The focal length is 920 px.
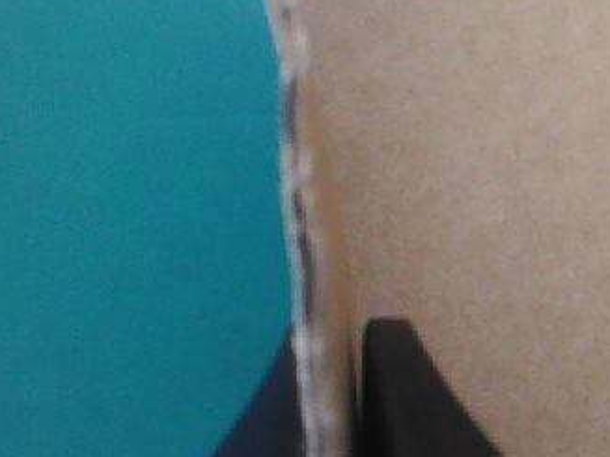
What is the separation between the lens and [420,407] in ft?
0.308

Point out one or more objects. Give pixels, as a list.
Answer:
- raised wall (596, 81)

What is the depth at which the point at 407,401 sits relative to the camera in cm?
9.5

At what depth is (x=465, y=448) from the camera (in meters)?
0.087

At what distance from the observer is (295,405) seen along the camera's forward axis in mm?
95
